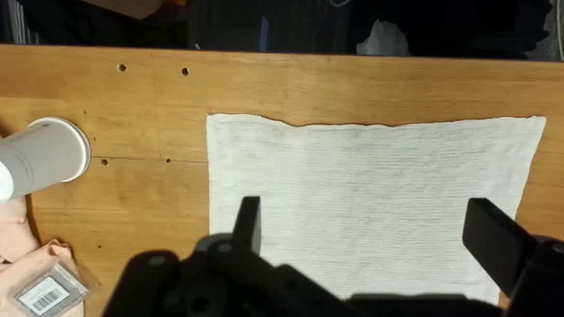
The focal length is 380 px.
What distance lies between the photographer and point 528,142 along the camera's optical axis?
45.4 cm

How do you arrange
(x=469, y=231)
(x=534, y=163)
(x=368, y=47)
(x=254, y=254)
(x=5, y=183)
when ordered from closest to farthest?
1. (x=254, y=254)
2. (x=469, y=231)
3. (x=5, y=183)
4. (x=534, y=163)
5. (x=368, y=47)

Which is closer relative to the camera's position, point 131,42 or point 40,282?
point 40,282

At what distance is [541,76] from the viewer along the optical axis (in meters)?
0.439

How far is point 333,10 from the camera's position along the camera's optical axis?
1.334 metres

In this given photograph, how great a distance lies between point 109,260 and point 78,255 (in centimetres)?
4.7

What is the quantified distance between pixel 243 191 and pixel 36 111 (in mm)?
292

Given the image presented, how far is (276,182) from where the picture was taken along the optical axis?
507mm

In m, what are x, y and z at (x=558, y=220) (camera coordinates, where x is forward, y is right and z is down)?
(0.480, 0.354, 0.080)

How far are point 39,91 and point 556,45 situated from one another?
1.469m

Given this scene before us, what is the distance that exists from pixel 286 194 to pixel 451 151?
21.6 cm

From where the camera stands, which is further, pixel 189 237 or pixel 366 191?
pixel 189 237

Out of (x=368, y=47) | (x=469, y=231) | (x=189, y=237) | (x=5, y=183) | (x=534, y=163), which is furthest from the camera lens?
(x=368, y=47)

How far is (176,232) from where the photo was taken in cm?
54.6

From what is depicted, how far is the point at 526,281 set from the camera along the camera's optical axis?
0.091 m

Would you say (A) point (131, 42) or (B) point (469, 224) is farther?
(A) point (131, 42)

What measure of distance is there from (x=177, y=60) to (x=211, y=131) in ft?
0.315

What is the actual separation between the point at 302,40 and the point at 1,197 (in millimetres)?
1129

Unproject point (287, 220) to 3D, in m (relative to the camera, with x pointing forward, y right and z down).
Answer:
(0.521, 0.008, 0.084)

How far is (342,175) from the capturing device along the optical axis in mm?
493

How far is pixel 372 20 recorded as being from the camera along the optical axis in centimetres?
133.2

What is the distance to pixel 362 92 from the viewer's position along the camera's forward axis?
0.458 metres

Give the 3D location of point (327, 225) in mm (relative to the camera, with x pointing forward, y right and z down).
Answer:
(518, 62, 91)
